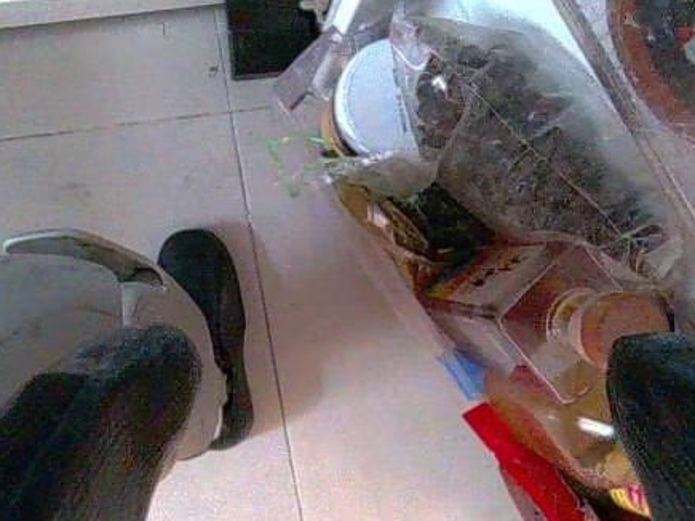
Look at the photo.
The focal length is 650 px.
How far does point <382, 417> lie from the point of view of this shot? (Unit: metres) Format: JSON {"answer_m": 0.636}
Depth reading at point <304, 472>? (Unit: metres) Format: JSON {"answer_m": 0.627}
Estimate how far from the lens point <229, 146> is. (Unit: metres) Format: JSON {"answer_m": 0.617}
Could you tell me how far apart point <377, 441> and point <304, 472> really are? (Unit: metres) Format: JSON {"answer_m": 0.078}
